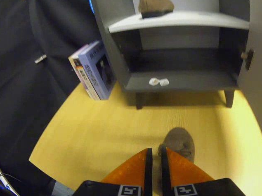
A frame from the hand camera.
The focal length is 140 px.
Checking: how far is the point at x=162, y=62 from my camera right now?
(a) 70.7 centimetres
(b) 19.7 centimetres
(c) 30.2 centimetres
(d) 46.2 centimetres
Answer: (d)
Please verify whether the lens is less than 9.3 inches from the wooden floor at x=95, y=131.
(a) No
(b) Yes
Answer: (a)
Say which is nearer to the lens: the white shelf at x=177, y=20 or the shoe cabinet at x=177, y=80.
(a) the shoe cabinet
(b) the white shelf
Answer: (b)
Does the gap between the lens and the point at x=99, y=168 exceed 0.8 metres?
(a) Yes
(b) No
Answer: (b)
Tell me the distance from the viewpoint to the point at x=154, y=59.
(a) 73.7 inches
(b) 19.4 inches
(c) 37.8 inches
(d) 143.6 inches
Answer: (b)
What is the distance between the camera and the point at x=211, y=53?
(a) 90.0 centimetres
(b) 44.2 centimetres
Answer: (b)
